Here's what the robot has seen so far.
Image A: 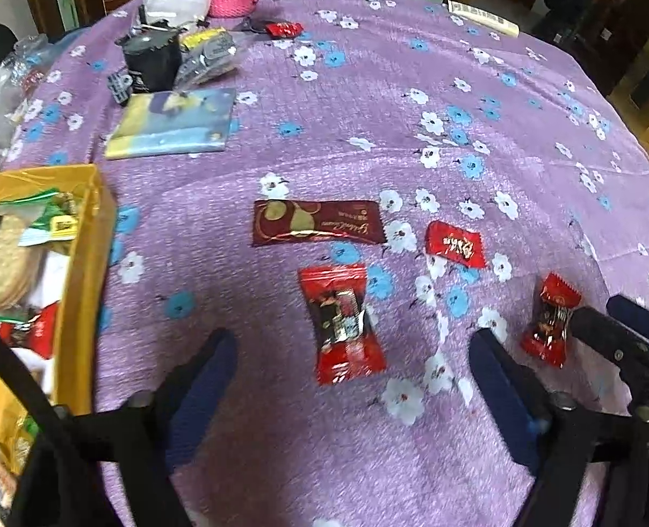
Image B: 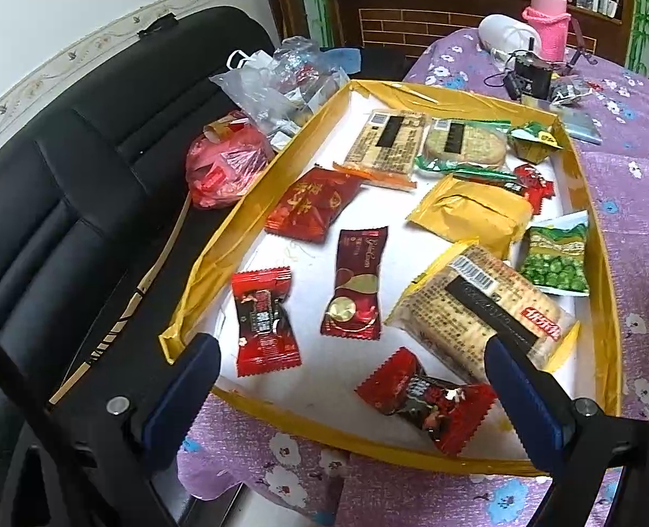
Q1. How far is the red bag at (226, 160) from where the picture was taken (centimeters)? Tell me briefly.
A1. 75 centimetres, roughly.

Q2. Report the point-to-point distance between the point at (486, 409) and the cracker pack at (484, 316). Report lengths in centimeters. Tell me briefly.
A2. Straight line: 5 centimetres.

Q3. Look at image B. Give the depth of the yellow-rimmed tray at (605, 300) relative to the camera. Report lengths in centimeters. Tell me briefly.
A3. Maybe 13 centimetres.

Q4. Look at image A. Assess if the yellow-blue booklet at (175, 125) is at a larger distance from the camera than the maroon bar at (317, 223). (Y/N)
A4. Y

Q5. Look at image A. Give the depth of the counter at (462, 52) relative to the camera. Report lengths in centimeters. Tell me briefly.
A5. 35 centimetres from the camera.

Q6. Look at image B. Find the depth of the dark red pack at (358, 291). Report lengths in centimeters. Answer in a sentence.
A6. Its depth is about 19 centimetres.

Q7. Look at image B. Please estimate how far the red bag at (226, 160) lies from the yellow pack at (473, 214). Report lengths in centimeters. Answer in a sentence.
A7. I get 69 centimetres.

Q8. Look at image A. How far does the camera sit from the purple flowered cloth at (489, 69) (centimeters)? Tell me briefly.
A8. Estimated at 35 centimetres.

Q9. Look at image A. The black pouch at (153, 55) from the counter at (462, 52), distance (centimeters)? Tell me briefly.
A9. Close to 37 centimetres.

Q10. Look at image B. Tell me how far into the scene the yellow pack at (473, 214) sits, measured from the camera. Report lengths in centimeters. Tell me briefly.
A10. 19 centimetres.

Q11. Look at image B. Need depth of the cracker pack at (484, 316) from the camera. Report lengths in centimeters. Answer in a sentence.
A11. Its depth is about 16 centimetres.

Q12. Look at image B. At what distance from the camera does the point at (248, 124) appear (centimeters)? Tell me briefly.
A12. Estimated at 82 centimetres.

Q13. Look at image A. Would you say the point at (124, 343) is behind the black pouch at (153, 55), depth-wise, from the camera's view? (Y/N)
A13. N

